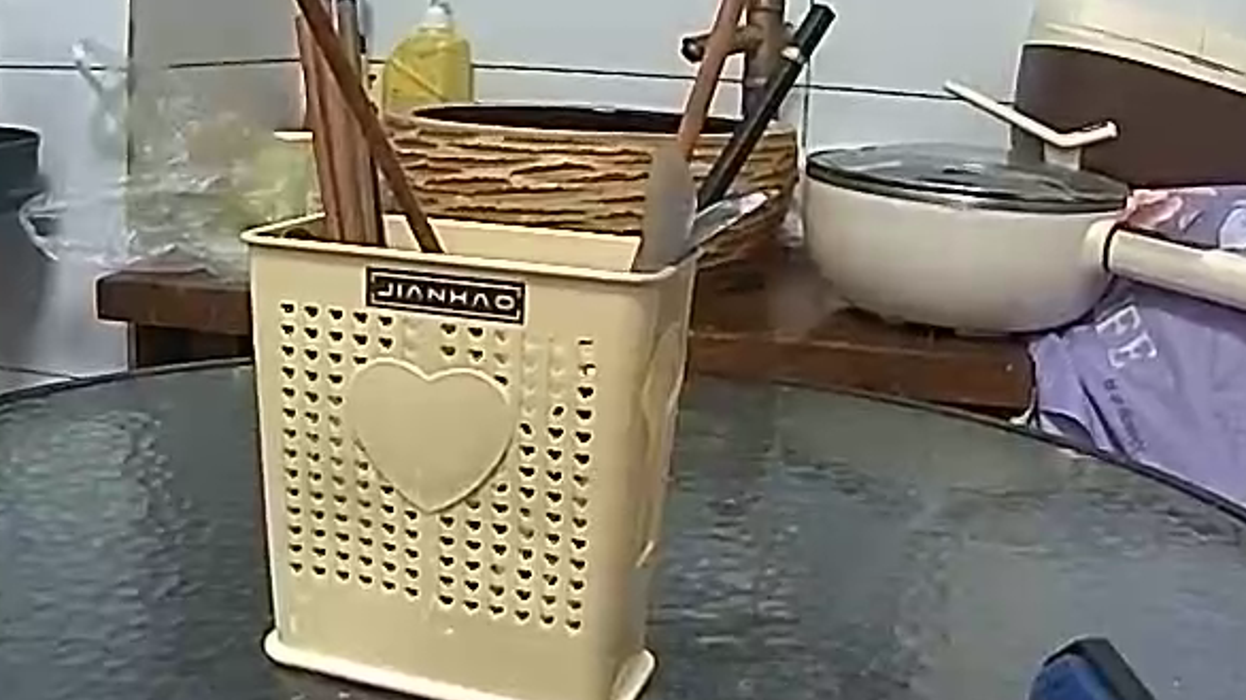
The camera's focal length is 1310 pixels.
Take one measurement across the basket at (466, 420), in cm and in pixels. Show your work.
Actual size ≈ 16.8 cm
Opposite edges: (429, 697), (474, 222)
Apparent size = √((474 - 429)² + (697 - 222)²) = 477 px
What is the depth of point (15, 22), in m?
1.175
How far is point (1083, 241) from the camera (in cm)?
94.7
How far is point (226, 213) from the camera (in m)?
1.174
